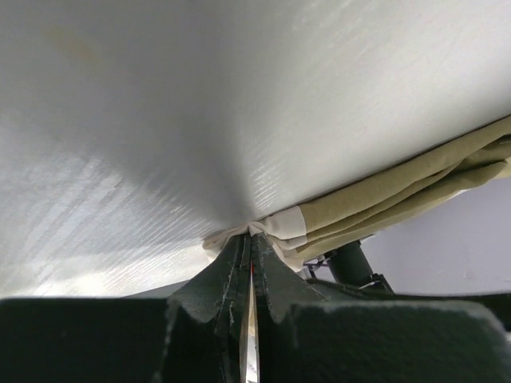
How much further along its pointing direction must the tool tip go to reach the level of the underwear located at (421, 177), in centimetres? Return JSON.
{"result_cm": 2.9}

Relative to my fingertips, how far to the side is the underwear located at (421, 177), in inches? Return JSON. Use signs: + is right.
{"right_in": 3.2}

